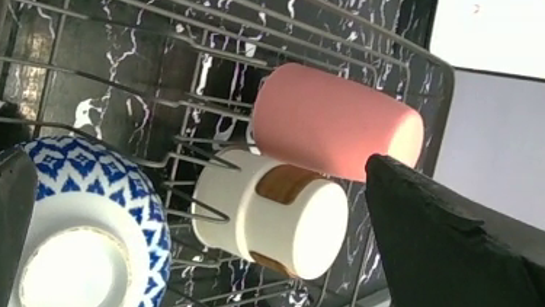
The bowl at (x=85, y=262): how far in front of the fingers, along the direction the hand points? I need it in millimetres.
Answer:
16 millimetres.
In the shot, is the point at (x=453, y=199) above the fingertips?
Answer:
No.
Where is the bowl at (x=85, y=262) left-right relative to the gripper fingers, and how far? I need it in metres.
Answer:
0.05 metres left.
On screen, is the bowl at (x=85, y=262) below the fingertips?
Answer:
Yes.
